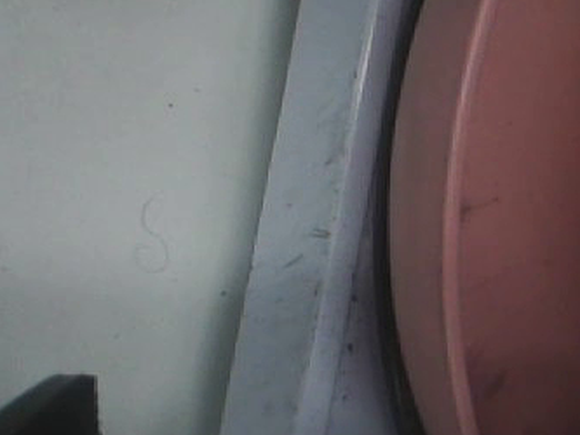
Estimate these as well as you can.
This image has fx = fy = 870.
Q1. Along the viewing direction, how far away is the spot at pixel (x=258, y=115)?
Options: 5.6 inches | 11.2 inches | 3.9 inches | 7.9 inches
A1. 7.9 inches

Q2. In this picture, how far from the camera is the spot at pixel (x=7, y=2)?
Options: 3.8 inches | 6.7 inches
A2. 6.7 inches

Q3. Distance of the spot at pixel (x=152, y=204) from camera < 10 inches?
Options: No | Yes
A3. Yes

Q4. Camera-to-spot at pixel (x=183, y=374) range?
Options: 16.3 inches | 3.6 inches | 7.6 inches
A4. 7.6 inches

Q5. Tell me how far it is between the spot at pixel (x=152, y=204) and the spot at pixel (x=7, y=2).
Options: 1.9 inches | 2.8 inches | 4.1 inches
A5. 1.9 inches

